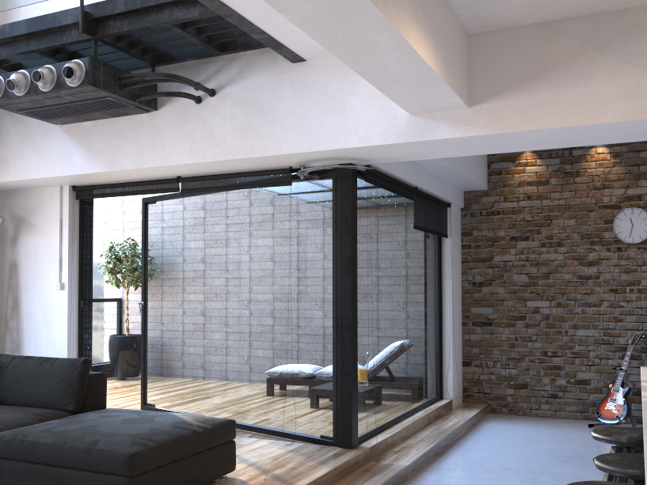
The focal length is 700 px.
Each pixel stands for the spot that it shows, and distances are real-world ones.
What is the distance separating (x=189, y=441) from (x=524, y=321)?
15.6ft

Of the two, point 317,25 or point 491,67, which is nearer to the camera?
point 317,25

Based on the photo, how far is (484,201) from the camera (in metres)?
7.79

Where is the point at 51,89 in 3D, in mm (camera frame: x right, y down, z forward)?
(-1832, -1028, 4683)

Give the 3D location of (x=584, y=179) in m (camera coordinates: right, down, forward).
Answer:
(2.69, -0.65, 7.40)

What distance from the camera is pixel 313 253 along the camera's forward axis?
209 inches

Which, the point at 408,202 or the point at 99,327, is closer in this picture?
the point at 408,202

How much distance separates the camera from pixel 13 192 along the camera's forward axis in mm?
6299

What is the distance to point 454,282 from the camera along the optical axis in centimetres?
755

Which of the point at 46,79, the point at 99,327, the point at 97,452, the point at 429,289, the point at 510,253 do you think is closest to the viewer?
the point at 97,452

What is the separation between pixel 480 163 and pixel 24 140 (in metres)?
4.45

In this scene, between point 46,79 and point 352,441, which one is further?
point 352,441

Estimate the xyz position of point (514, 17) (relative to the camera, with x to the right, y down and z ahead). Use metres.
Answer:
(1.07, -1.26, 4.06)

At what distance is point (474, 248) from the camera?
25.6 ft

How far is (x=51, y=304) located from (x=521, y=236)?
15.8ft

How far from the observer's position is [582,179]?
741 cm

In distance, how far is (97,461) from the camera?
3.39m

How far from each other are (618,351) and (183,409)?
4338mm

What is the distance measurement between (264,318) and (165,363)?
1.38 meters

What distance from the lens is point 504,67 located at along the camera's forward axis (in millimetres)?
4207

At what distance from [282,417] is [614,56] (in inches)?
134

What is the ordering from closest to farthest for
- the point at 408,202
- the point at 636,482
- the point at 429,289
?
the point at 636,482 → the point at 408,202 → the point at 429,289

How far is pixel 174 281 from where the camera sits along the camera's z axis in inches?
252
